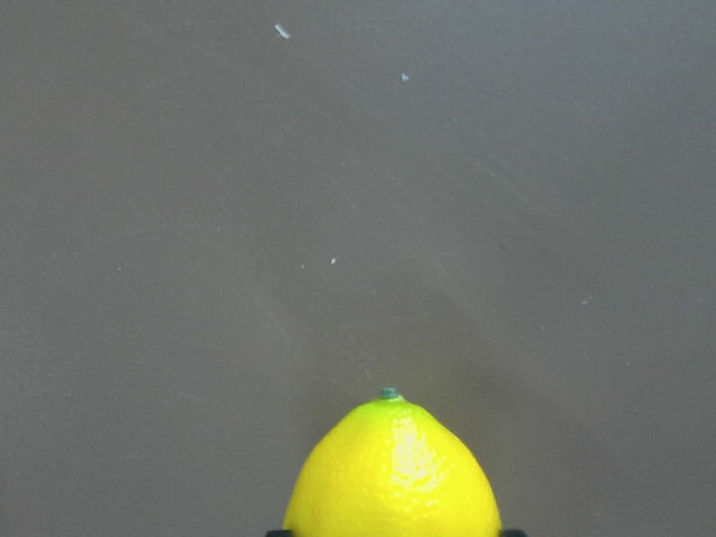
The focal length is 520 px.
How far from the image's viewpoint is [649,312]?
188mm

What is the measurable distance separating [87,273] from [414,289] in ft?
0.414

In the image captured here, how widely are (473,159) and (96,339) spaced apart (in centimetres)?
15.9

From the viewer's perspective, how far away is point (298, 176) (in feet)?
0.651

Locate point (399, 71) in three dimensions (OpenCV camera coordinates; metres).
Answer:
(0.016, -0.076, 0.198)

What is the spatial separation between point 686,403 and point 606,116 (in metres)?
0.108

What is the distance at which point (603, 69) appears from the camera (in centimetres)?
19.3

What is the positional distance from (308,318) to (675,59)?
0.547 ft

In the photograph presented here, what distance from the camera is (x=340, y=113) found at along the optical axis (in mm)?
199

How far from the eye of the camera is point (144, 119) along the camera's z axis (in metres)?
0.203

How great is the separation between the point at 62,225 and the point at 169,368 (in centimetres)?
7.1

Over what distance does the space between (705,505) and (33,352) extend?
256mm

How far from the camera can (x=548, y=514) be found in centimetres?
18.7

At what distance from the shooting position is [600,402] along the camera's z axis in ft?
0.617

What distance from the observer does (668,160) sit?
0.624 feet

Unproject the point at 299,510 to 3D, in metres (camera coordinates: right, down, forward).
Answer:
(-0.016, 0.063, 0.136)

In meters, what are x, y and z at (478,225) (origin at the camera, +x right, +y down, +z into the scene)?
(0.044, -0.017, 0.193)

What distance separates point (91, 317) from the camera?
0.201 meters
